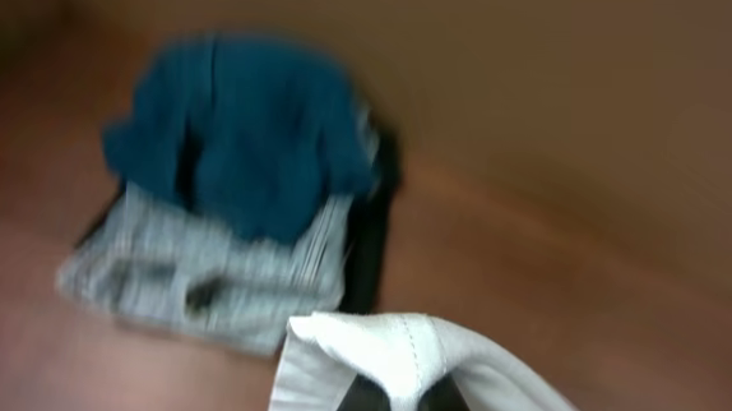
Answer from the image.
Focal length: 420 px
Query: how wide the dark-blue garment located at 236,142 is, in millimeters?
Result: 232 millimeters
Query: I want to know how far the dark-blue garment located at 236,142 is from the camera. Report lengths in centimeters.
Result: 35.4 centimeters
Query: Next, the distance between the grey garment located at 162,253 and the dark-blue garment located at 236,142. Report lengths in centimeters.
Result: 11.0 centimeters
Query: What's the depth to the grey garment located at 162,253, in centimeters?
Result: 33.7 centimeters
